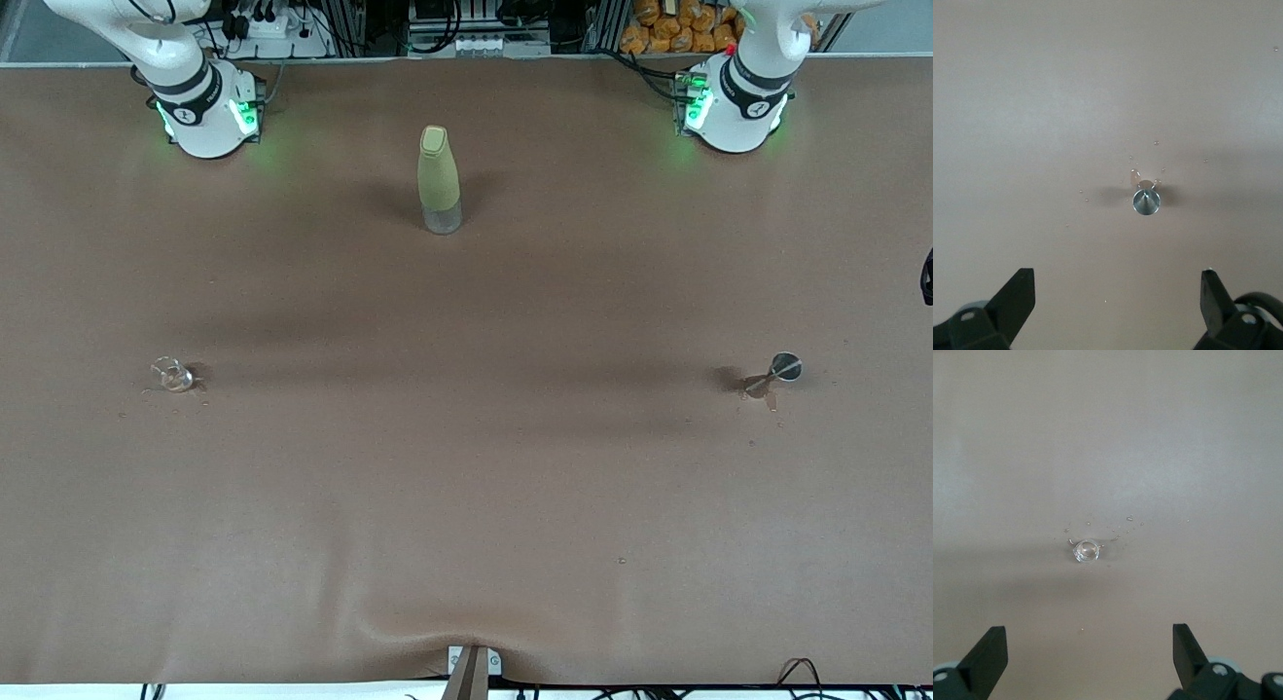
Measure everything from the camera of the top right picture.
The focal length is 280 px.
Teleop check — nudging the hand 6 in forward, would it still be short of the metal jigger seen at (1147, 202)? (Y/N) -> Y.
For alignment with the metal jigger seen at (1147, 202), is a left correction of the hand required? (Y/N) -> N.
